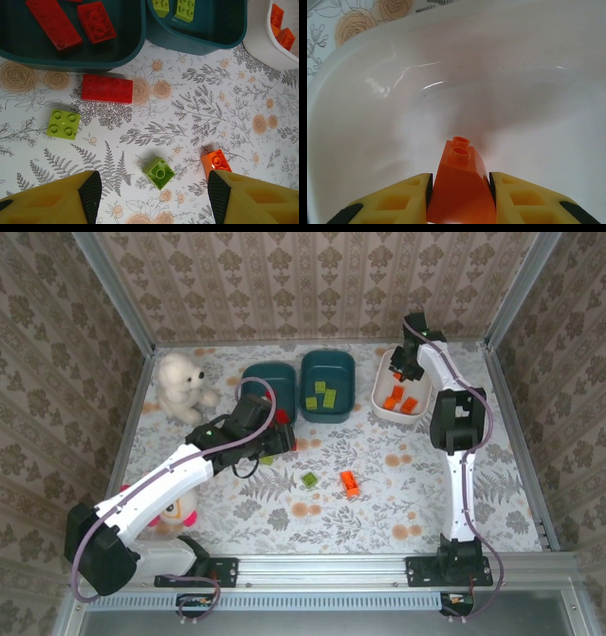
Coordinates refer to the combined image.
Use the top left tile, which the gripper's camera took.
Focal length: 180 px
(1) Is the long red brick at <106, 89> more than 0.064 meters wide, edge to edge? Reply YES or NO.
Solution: NO.
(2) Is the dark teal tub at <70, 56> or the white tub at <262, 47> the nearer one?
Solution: The dark teal tub.
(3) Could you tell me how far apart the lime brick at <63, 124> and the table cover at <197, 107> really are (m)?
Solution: 0.204 meters.
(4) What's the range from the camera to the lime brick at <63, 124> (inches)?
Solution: 8.3 inches.
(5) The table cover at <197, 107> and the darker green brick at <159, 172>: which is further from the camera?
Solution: The table cover.
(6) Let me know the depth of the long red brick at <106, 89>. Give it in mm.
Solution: 231 millimeters.
